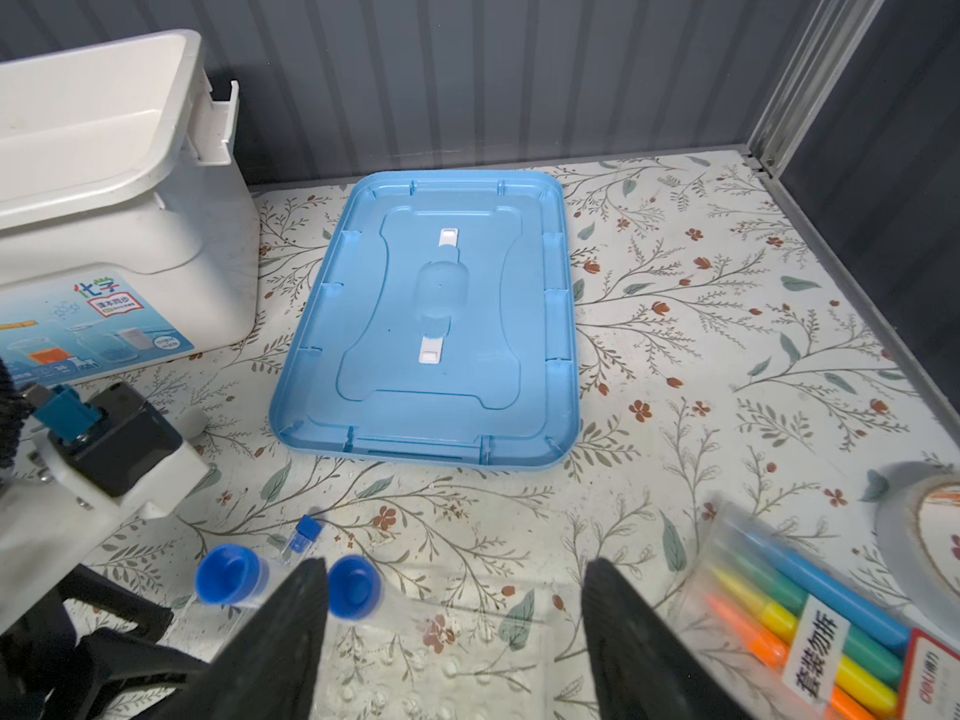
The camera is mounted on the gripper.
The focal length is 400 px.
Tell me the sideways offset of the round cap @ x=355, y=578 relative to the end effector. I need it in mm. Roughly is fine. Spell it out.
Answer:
left by twenty-nine millimetres
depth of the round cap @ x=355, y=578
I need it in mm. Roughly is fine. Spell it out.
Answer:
one hundred twenty-two millimetres
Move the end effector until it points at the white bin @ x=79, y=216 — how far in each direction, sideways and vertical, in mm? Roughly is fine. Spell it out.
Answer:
left by two hundred twenty-three millimetres, up by forty-six millimetres
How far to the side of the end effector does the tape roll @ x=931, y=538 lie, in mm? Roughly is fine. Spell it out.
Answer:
right by three hundred one millimetres
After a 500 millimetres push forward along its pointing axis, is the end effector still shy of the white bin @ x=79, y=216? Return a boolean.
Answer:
false
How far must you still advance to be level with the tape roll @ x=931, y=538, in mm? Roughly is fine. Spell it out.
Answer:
one hundred twelve millimetres
